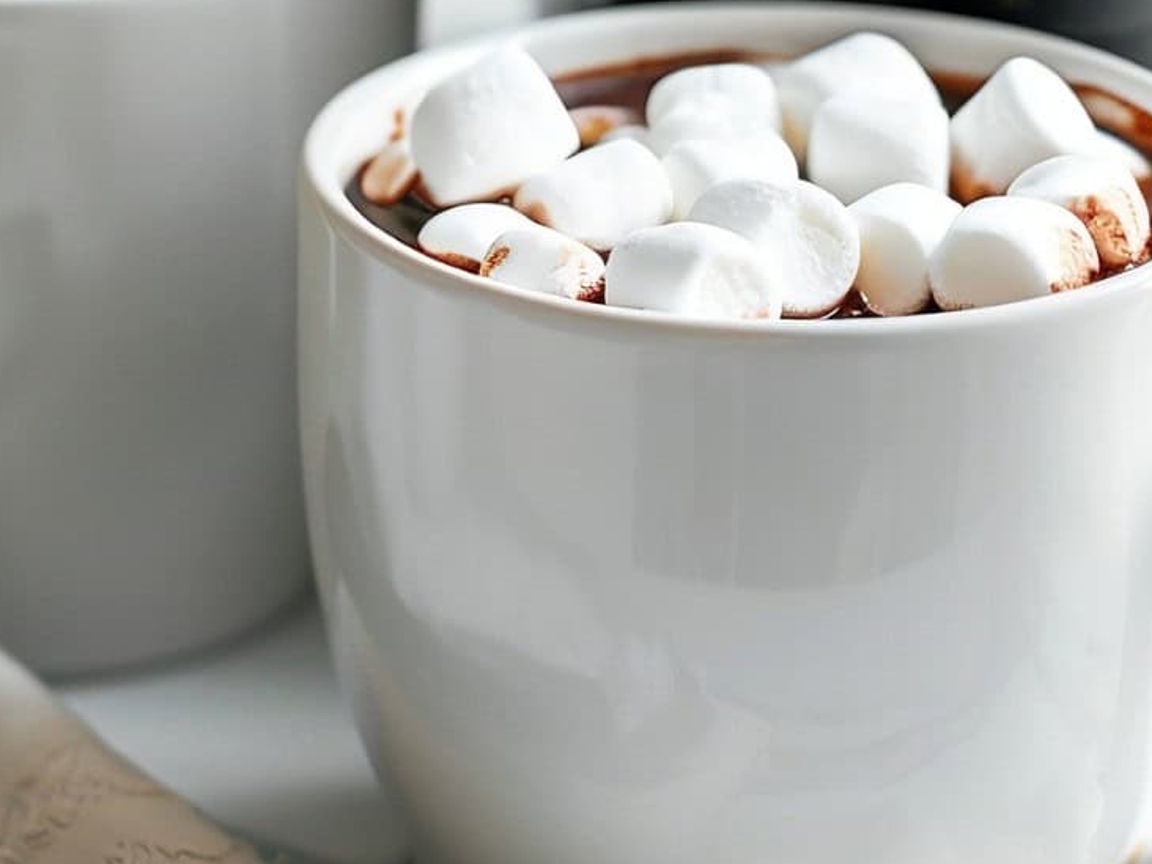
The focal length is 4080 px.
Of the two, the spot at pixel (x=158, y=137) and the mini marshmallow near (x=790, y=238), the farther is the spot at pixel (x=158, y=137).
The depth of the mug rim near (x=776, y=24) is 16.7 inches.
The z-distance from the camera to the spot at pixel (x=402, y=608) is 15.2 inches.
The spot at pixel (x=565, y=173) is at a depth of 15.2 inches.
